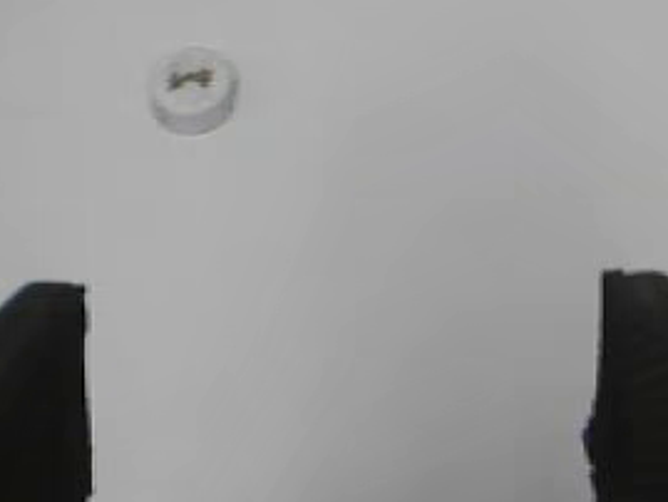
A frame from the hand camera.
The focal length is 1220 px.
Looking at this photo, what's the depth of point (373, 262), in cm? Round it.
I'd estimate 39 cm.
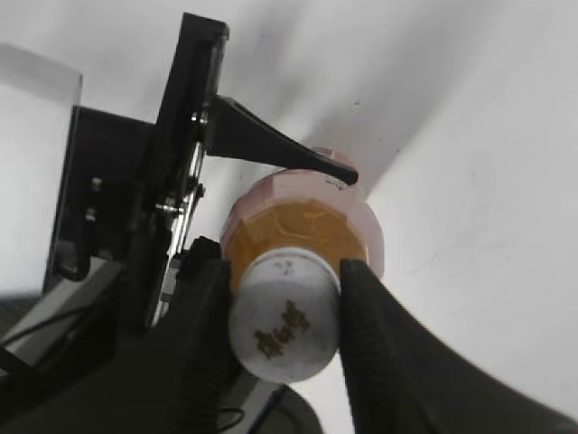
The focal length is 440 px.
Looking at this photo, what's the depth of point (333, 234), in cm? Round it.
I'd estimate 14 cm.
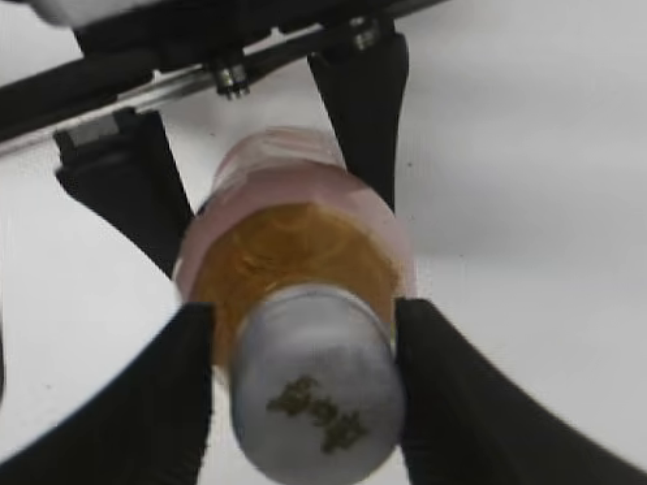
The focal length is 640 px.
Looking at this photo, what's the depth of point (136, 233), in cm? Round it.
I'd estimate 17 cm.
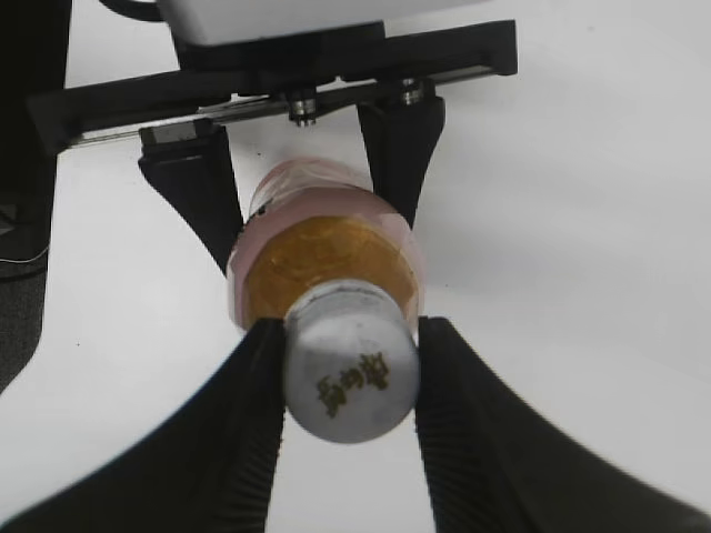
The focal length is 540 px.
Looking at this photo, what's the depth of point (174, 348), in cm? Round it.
I'd estimate 32 cm.
